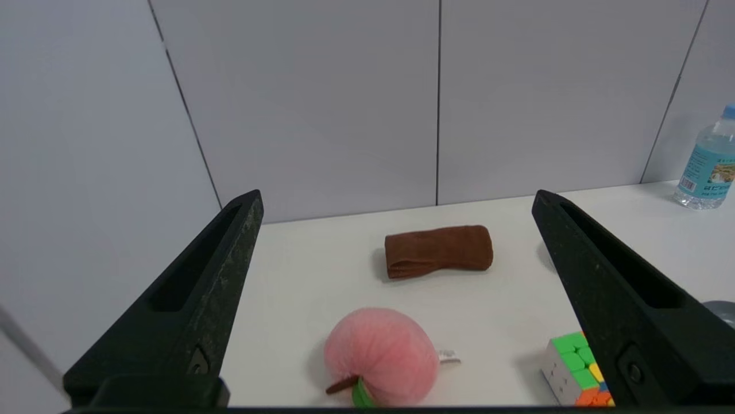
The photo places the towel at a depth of 0.53 m.
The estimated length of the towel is 0.16 m.
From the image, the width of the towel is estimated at 0.06 m.
